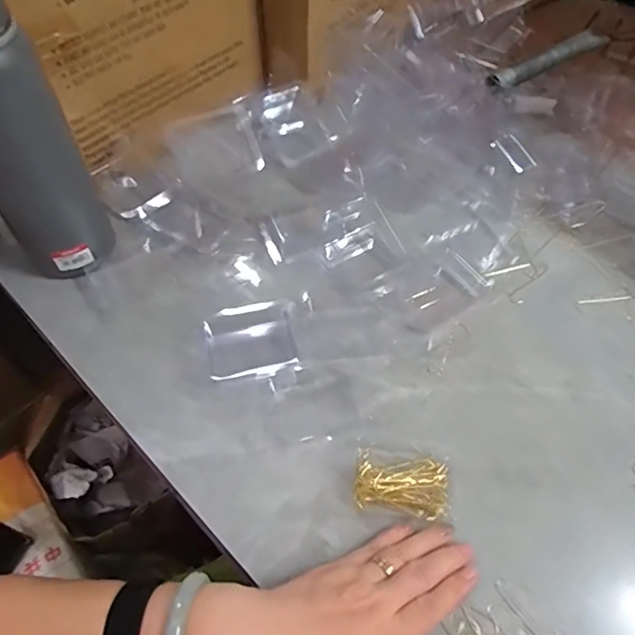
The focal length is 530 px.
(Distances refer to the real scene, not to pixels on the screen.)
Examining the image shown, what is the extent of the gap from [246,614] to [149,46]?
0.509 m

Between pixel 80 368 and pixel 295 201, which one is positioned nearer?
pixel 80 368

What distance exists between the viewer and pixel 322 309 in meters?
0.498

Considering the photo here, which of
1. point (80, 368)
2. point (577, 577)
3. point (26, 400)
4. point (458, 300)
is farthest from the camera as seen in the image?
point (26, 400)

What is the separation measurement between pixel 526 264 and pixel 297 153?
0.908ft

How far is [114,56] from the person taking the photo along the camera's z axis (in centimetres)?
50.3

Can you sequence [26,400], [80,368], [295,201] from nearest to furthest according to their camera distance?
1. [80,368]
2. [295,201]
3. [26,400]

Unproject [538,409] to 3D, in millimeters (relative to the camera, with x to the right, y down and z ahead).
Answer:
(185, 77, 444)

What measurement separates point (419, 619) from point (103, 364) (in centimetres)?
31.4

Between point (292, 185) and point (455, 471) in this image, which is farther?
point (292, 185)

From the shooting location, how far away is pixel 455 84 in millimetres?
635

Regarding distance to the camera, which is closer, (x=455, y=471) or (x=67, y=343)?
(x=455, y=471)

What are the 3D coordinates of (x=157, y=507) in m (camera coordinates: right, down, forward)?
(-0.203, 0.241, 0.672)

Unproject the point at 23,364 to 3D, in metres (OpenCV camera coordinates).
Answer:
(-0.425, 0.068, 0.765)

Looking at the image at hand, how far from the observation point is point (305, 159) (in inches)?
23.48

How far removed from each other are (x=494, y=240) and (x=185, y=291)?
32.0 cm

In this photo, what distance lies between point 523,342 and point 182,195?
0.366m

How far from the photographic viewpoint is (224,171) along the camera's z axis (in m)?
0.587

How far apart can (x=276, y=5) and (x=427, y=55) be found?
0.187 m

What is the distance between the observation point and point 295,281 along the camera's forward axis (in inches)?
20.31

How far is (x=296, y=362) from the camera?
46.3 centimetres

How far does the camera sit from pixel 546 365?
1.532 ft

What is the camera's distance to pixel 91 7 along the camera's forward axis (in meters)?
0.459
